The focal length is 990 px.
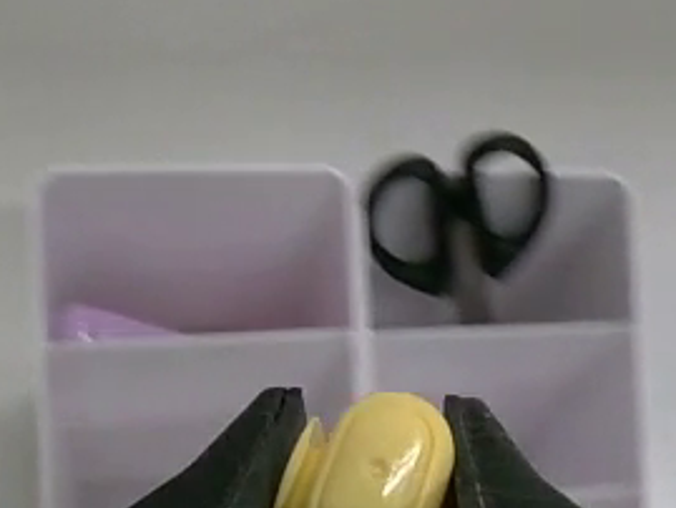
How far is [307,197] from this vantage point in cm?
32.0

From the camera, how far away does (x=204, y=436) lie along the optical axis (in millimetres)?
353

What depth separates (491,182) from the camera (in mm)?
319

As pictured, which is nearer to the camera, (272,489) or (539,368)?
(272,489)

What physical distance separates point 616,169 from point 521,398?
0.198 m

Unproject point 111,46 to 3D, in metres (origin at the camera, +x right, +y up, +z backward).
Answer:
(-0.111, 0.102, -0.502)

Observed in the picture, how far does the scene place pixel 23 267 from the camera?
0.430 metres

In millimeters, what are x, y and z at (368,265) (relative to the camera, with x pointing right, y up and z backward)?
(11, -4, -330)

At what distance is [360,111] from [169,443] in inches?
8.55

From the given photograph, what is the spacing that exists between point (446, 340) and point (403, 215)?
4.3 centimetres

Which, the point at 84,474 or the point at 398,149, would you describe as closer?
the point at 84,474

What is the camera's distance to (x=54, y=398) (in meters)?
0.296

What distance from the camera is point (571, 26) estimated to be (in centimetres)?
56.3

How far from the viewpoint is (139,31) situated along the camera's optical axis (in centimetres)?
50.9

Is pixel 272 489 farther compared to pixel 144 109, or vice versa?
pixel 144 109

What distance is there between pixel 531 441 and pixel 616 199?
11.2cm

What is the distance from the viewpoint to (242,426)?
0.416 feet

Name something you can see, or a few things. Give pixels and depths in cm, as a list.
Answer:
- yellow highlighter (373, 489): 10.7 cm
